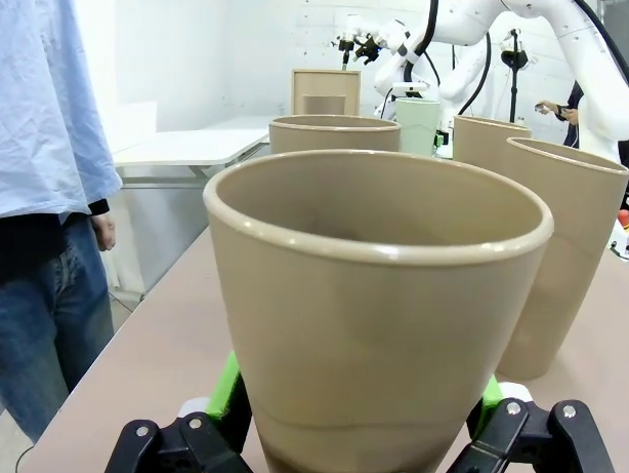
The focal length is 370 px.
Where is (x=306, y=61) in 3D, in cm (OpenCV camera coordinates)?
(-7.5, -166.1, 326.2)

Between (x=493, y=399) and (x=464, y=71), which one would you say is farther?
(x=464, y=71)

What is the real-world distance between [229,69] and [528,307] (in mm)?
3569

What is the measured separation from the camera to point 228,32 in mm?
3086

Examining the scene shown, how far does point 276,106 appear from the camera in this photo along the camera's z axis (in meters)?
3.422

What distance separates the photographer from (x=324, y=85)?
2112mm

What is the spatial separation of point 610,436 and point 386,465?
0.213 m

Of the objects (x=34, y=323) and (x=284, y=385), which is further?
(x=34, y=323)

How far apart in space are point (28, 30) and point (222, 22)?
315.7 centimetres

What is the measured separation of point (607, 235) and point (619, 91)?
0.648m

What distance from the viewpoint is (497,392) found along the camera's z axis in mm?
94

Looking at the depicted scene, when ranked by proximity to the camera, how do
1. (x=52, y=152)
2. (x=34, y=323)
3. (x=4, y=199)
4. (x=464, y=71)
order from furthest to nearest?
(x=464, y=71)
(x=34, y=323)
(x=52, y=152)
(x=4, y=199)

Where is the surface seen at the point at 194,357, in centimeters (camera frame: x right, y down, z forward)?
(-8.9, 8.9, 25.6)

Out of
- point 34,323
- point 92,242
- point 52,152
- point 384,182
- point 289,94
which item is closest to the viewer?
point 384,182

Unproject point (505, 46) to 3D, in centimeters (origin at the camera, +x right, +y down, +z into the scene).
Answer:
(108.1, -108.1, 172.5)

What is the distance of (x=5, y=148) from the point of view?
30.6cm

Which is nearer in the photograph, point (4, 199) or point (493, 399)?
point (493, 399)

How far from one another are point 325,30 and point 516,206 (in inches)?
142.42

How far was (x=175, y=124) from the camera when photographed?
2286mm

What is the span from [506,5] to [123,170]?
1.107 meters

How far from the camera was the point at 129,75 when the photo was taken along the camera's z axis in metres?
1.669

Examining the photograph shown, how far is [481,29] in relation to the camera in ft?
2.448

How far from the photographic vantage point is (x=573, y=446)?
0.063 m
